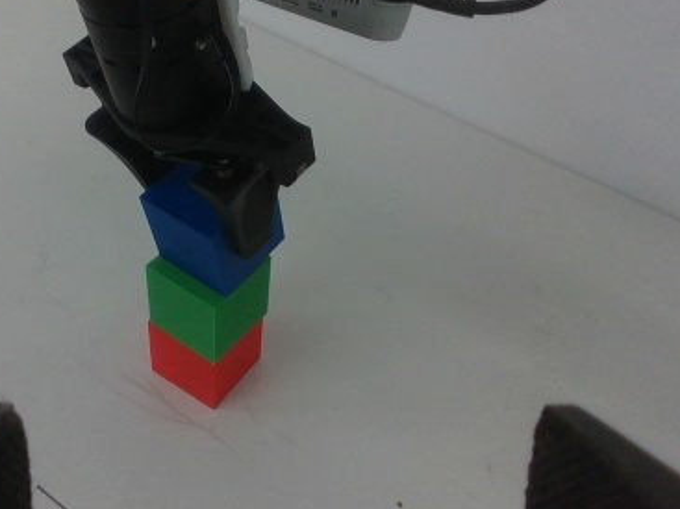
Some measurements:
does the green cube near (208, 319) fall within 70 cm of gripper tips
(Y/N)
Y

